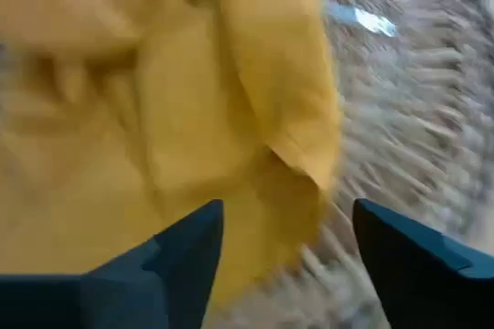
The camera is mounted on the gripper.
If you want to line up with the yellow napkin at column 166, row 96, is it a left or a right move?
=> Going by the photo, left.
In its own camera frame, must the tool tip rise or drop to point straight at the yellow napkin at column 166, row 96?
=> Camera frame says up.
Distance the end effector must still advance to come level with the yellow napkin at column 166, row 96? I need it in centimeters.
=> Estimated 10.6 cm.
